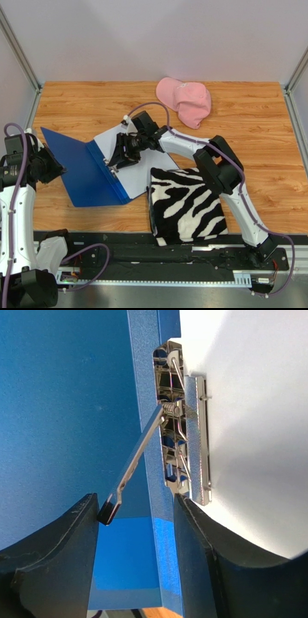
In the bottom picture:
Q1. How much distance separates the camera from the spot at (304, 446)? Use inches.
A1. about 4.4 in

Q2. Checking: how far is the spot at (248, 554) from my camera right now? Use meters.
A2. about 0.072 m

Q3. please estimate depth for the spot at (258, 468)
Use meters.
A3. about 0.131 m

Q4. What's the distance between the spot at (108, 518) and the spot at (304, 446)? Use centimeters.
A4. about 8.6 cm

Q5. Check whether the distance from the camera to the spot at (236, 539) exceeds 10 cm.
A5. no

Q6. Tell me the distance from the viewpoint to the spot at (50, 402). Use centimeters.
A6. about 19.2 cm

